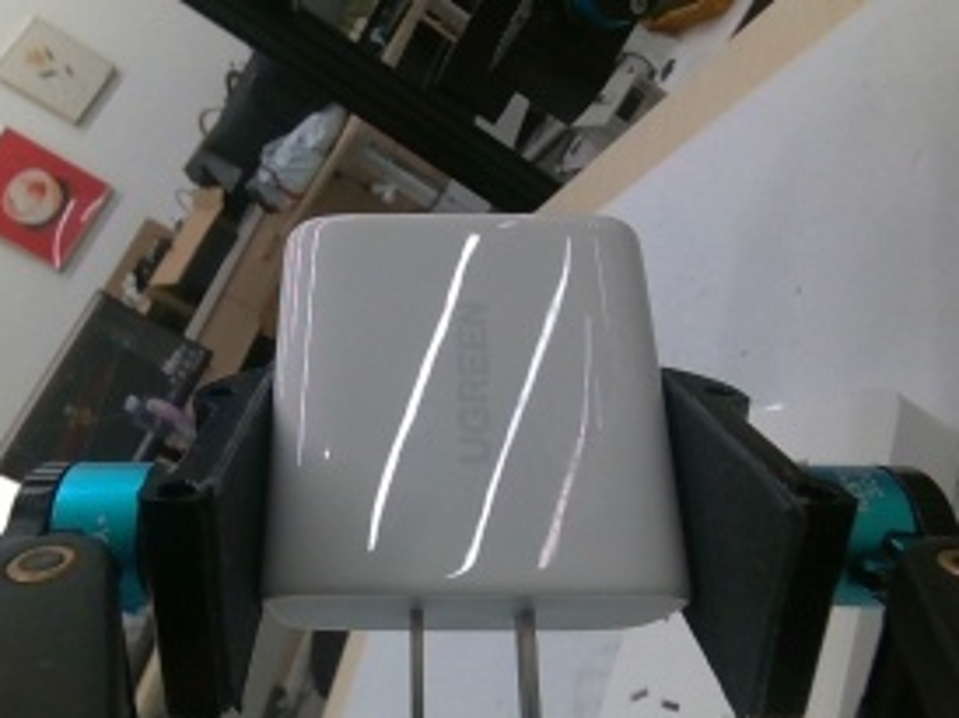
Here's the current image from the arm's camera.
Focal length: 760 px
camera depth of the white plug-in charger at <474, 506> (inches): 3.5
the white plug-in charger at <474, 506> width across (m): 0.049
